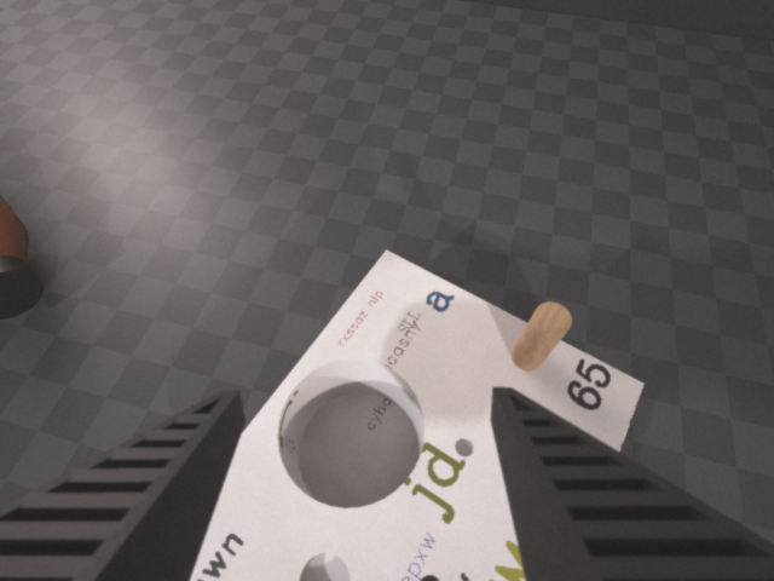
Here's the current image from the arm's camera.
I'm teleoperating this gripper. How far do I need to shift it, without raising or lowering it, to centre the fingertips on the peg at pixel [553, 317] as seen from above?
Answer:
About 0.067 m
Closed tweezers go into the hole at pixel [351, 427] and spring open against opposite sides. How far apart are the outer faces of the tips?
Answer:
About 0.052 m
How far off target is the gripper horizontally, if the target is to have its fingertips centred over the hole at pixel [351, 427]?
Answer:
About 0.009 m
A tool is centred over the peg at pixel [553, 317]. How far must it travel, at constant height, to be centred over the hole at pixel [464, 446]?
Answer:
About 0.043 m
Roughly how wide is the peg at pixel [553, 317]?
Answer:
About 0.012 m
